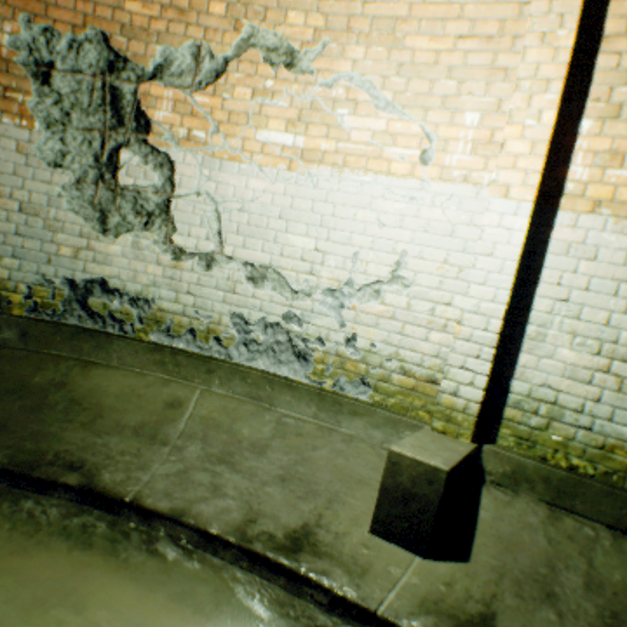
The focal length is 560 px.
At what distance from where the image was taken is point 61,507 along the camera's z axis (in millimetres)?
3039

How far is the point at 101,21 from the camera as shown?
4172 mm

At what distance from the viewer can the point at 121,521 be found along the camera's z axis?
10.0 feet

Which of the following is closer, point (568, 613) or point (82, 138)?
point (568, 613)

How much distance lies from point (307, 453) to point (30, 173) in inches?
121

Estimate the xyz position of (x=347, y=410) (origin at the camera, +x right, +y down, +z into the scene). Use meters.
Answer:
(0.23, 0.72, 4.13)

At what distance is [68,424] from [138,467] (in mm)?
701

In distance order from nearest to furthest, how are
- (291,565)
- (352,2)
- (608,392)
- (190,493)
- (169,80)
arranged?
(291,565), (190,493), (608,392), (352,2), (169,80)

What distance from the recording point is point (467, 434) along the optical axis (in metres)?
3.68

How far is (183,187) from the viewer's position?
4430 mm

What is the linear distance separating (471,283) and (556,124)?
3.49 ft

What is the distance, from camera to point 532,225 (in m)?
3.67

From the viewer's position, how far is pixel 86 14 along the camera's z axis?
414 centimetres

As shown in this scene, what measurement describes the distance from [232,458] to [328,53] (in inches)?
117

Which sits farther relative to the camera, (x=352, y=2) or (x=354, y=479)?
(x=352, y=2)

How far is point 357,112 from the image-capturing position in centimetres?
411

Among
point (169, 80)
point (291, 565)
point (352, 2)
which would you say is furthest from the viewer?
point (169, 80)

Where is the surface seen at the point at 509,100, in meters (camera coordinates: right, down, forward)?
(1.24, -1.37, 3.73)

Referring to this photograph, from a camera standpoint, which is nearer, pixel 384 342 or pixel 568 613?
pixel 568 613

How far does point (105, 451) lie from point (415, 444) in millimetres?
1980

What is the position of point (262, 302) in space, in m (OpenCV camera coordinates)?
(-0.42, -0.09, 4.42)

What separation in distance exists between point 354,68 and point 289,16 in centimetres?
61

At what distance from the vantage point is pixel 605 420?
3.53m
